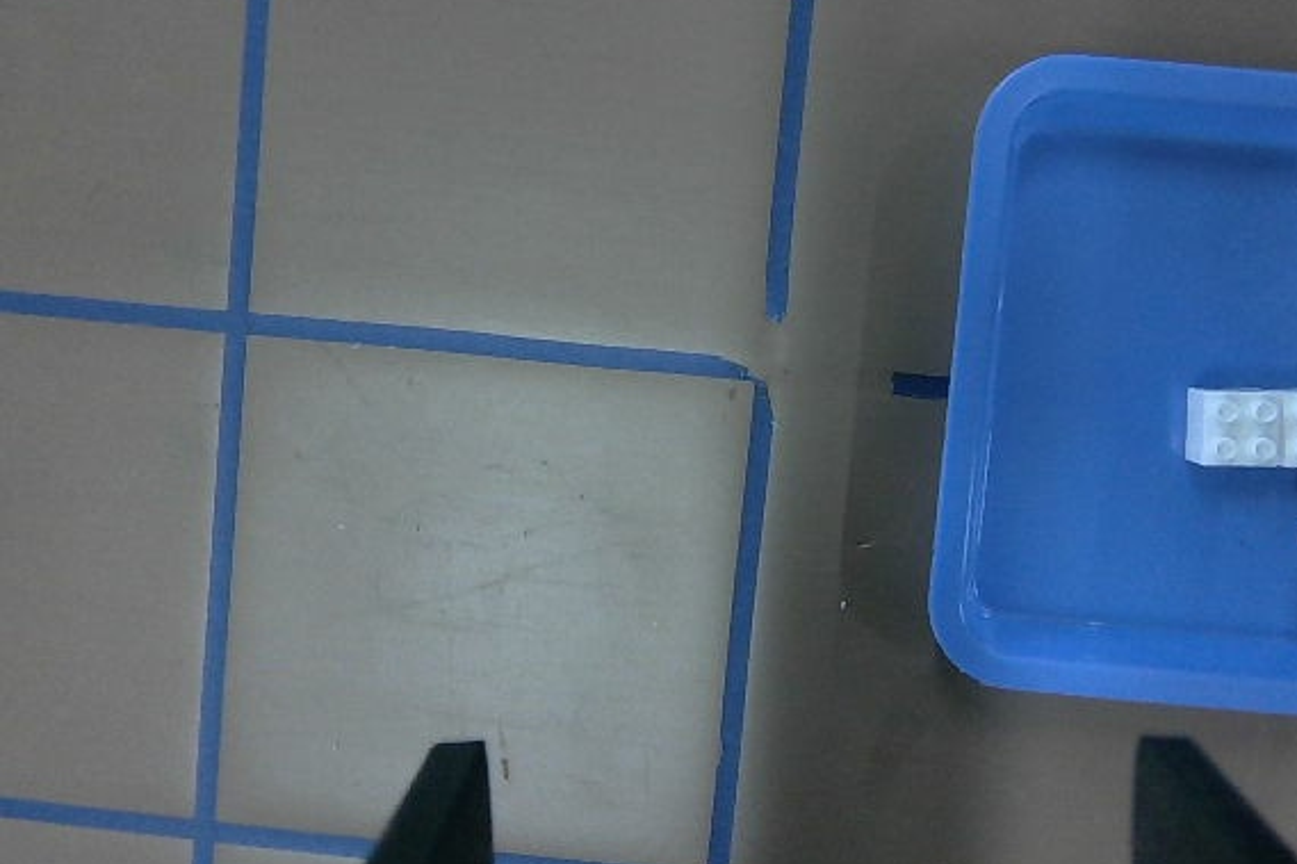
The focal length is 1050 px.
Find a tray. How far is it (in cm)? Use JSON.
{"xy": [1172, 217], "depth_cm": 46.3}
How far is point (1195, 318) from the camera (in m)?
0.466
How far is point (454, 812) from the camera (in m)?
0.127
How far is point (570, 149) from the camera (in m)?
0.470
